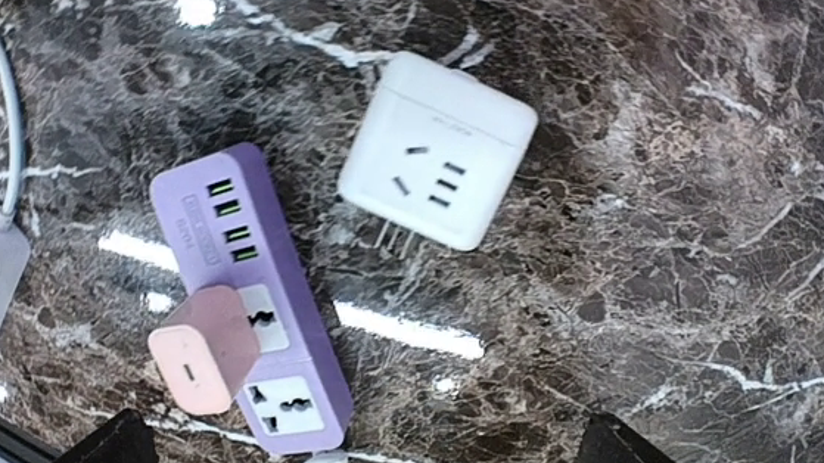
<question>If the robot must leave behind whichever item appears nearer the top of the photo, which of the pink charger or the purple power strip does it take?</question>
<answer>the pink charger</answer>
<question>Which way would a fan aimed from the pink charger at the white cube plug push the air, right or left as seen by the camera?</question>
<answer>right</answer>
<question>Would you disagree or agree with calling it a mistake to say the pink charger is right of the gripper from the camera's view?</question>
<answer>agree</answer>
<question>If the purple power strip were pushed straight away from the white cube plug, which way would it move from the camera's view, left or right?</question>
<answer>left</answer>
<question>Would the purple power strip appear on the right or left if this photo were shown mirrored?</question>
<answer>right</answer>
